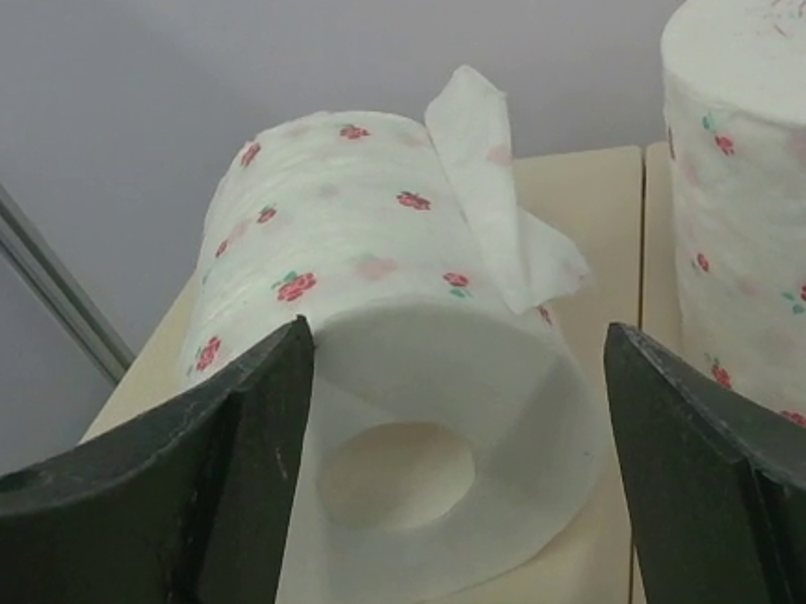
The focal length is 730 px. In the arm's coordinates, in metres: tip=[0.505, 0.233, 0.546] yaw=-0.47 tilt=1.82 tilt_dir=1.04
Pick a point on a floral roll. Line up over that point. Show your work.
Floral roll: pixel (389, 370)
Where the gripper would land: (548, 587)
Error right in the picture ≈ -0.018 m
Error up in the picture ≈ 0.005 m
Picture right, in the arm's axes = (cos(yaw), sin(yaw)) = (cos(-0.47), sin(-0.47)) = (0.892, -0.453)
Picture up, in the arm's axes = (-sin(yaw), cos(yaw)) = (0.453, 0.892)
Move = error right * picture right + error up * picture up = -0.018 * (0.892, -0.453) + 0.005 * (0.453, 0.892) = (-0.014, 0.013) m
New position = tip + move = (0.505, 0.233) + (-0.014, 0.013) = (0.491, 0.246) m
Length of the move = sqrt((-0.014)^2 + 0.013^2) = 0.019 m
Lined up to begin with (within 0.02 m)? 0.019 < 0.02, so yes
